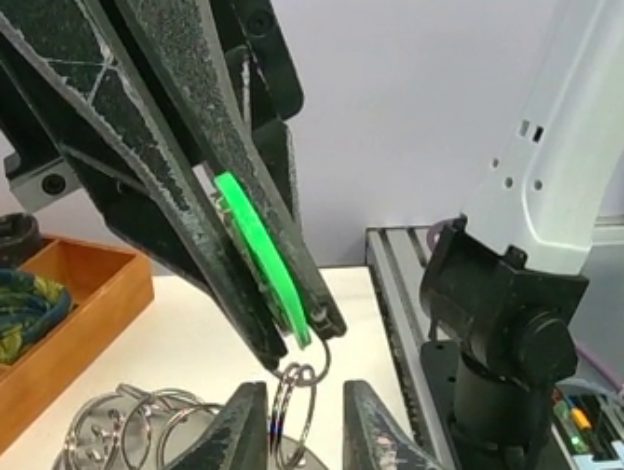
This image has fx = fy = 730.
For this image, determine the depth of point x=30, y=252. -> 24.4 in
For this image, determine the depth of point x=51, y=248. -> 25.1 in
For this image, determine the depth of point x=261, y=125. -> 7.2 in
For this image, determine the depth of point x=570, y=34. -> 14.7 in
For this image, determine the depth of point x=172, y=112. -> 5.3 in
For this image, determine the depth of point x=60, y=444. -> 19.2 in
